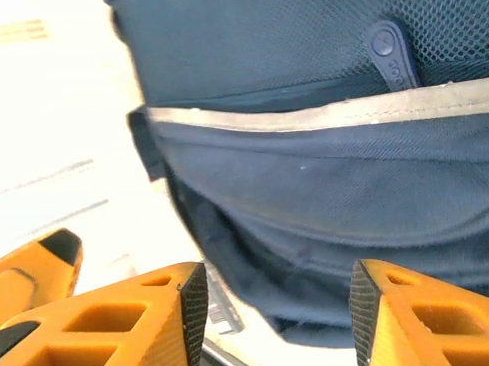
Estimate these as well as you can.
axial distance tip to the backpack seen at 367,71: 5.7 cm
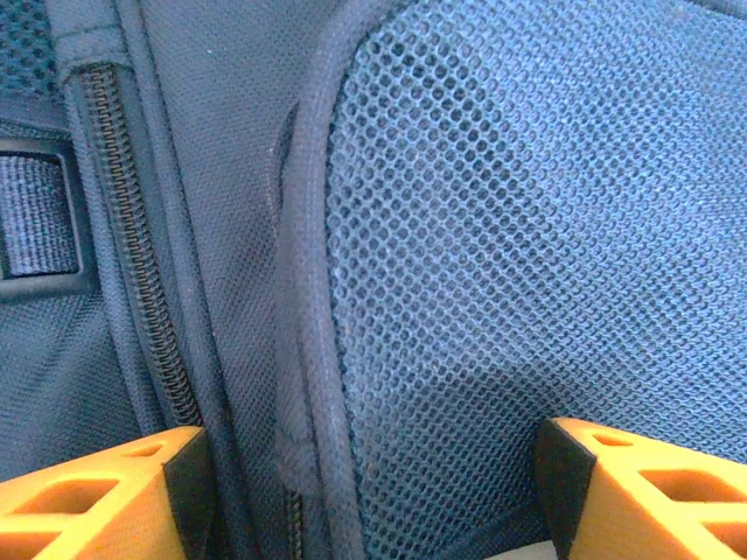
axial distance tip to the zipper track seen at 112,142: 2.2 cm
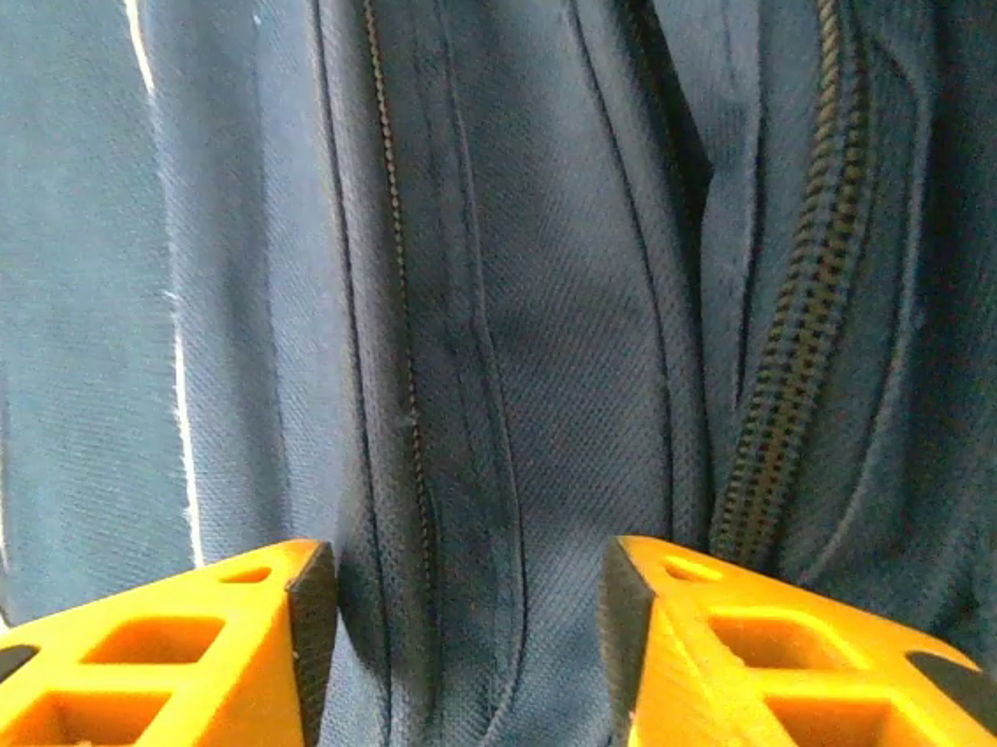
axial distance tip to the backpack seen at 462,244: 2.3 cm
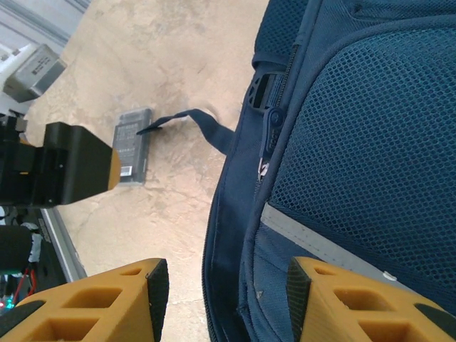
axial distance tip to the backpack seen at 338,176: 3.9 cm
